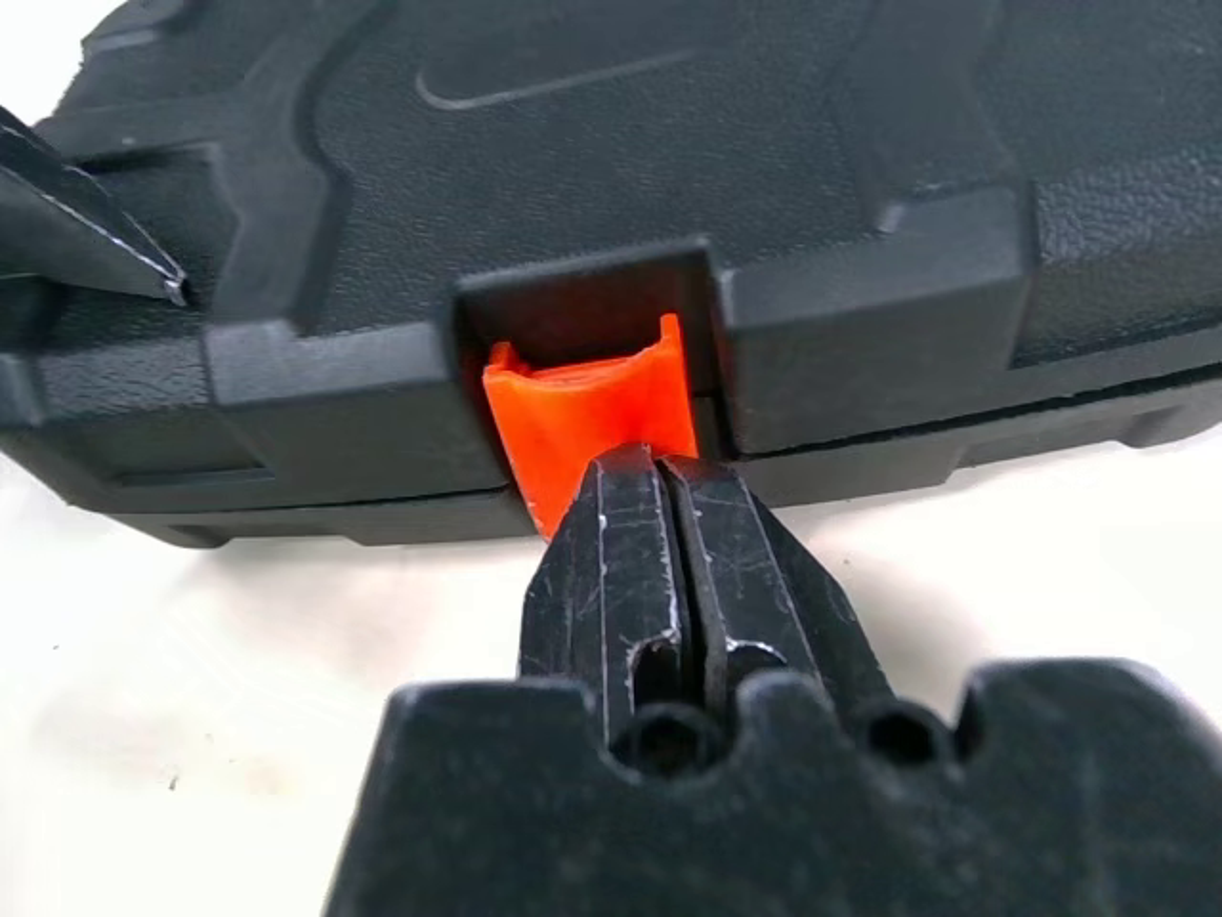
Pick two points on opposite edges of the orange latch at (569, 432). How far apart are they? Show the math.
Real size ≈ 2.8 cm
Endpoints: (502, 444), (692, 412)
Size in pixels = √((692 − 502)² + (444 − 412)²) = 193 px
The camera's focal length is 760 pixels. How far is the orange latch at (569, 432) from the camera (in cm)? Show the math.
Depth = focal length × real size ÷ size in pixels = 760 × 2.8 ÷ 193 = 11.0 cm
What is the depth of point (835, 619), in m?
0.070
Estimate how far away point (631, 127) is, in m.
0.113
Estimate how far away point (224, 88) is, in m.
0.145
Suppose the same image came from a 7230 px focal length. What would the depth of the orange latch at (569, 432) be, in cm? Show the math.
Depth = focal length × real size ÷ size in pixels = 7230 × 2.8 ÷ 193 = 104.9 cm
